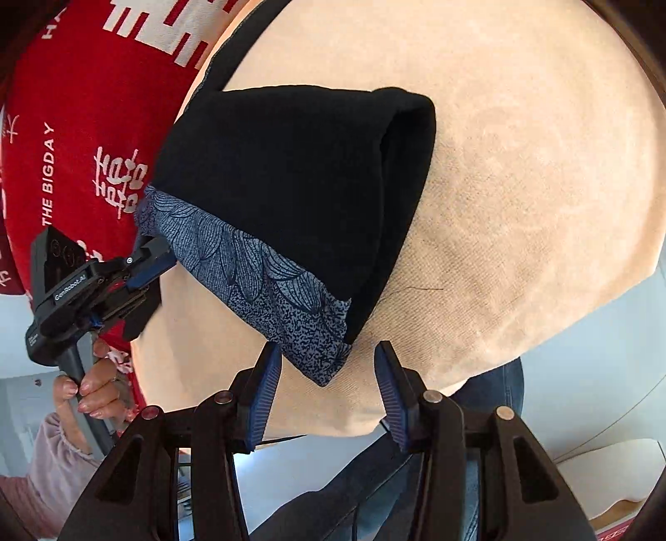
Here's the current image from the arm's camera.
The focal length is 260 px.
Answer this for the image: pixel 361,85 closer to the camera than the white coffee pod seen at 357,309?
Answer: No white coffee pod in this image.
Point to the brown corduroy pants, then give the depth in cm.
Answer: Not found.
Give the pixel coordinates of the beige cushion.
Answer: 520,187
what depth is pixel 281,326 at
[cm]
Answer: About 15.6 cm.
